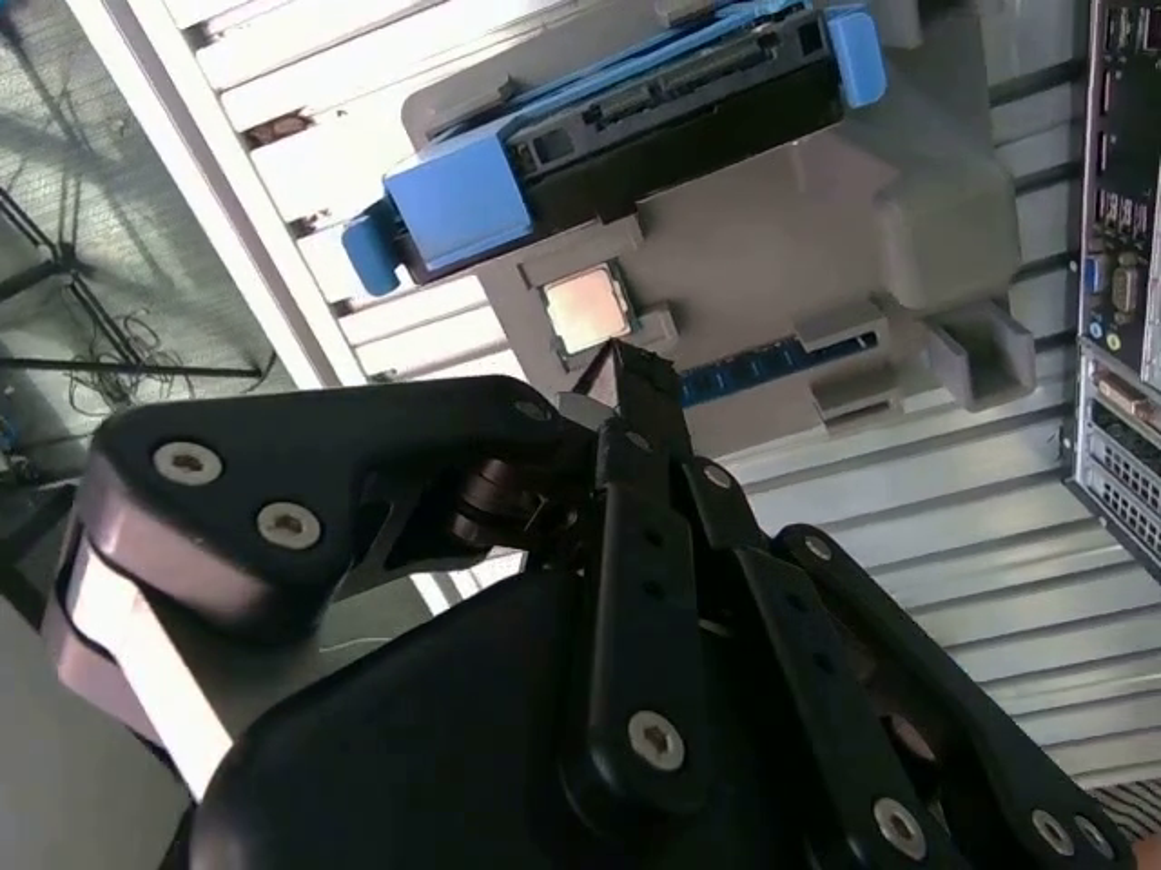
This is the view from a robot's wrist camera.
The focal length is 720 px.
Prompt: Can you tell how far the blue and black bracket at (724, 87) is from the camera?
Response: 14.5 cm

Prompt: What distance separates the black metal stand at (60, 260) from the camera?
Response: 118.1 cm

